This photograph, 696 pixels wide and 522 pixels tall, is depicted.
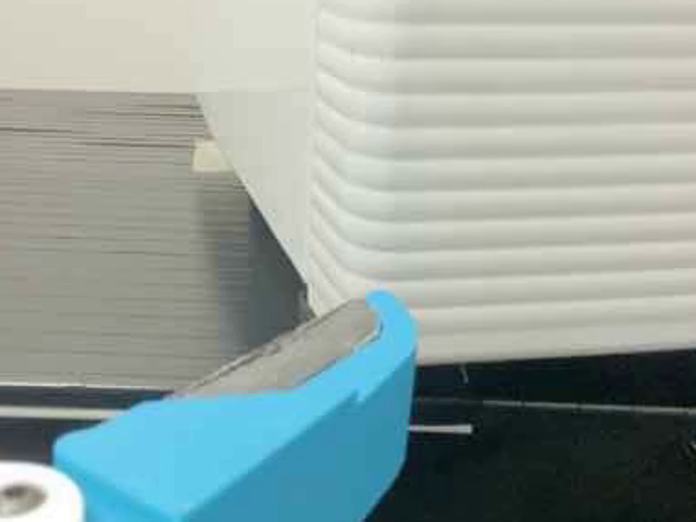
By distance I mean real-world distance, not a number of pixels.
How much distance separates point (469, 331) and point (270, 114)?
124mm

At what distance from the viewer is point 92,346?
311mm

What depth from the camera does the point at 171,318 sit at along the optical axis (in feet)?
1.11

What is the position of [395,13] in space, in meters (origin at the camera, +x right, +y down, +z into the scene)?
(0.011, -0.055, 0.183)

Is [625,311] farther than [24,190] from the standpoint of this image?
No

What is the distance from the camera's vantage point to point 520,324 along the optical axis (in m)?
0.22

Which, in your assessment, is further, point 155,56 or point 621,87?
point 155,56

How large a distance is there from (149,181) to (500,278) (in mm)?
377

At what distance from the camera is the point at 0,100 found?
0.83 m

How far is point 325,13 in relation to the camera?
0.21 metres

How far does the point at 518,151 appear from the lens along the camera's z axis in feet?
0.67

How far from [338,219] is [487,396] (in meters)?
0.11

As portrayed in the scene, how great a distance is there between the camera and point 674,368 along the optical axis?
0.32 meters

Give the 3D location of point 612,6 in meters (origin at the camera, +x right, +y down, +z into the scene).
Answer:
(0.061, -0.059, 0.195)

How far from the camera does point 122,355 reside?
305 mm

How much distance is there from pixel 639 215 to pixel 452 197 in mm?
51

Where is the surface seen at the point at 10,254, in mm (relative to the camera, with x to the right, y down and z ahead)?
(-168, -3, 402)

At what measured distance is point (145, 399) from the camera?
11.23 inches

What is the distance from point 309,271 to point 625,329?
8.7cm

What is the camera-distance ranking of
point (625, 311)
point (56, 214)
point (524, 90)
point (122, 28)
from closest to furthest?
1. point (524, 90)
2. point (625, 311)
3. point (56, 214)
4. point (122, 28)

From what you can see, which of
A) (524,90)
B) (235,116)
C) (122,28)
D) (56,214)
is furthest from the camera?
(122,28)

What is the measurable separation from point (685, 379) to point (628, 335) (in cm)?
9.2
